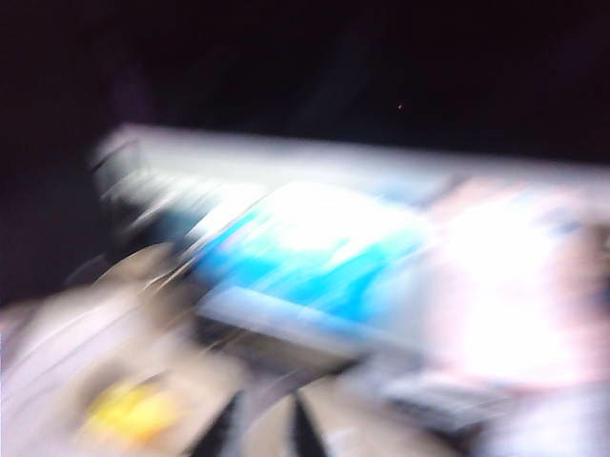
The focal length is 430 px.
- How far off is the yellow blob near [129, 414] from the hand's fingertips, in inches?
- 17.7 in
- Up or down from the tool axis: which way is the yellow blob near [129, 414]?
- down
